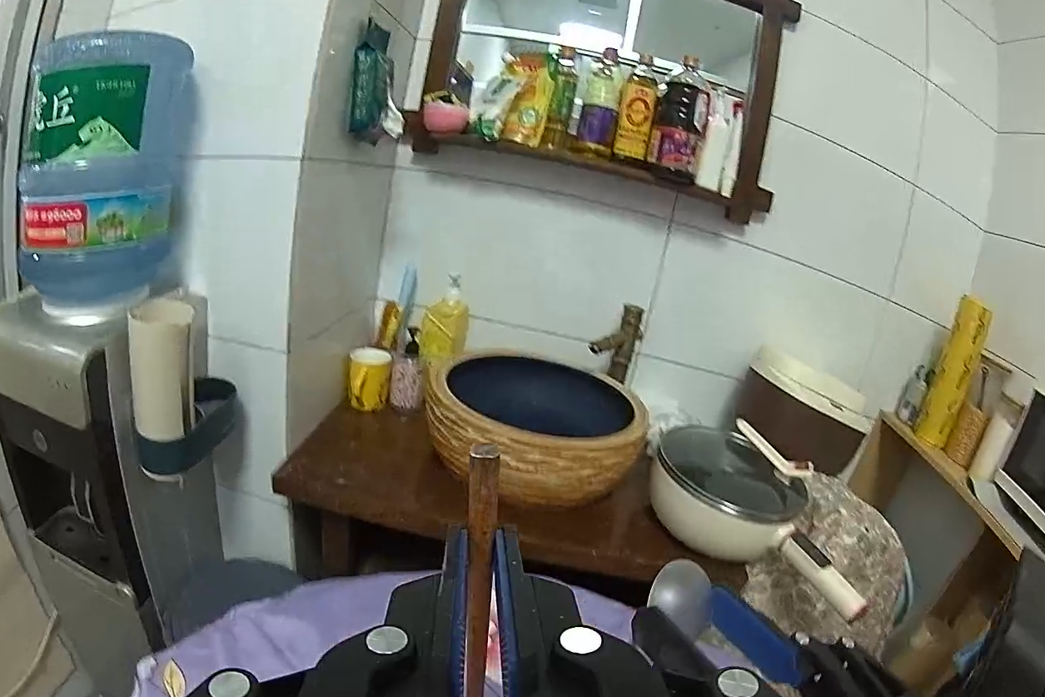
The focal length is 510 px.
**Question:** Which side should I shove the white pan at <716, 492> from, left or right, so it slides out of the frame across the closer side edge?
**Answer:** left

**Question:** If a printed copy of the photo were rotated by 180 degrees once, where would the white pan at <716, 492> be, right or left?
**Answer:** left

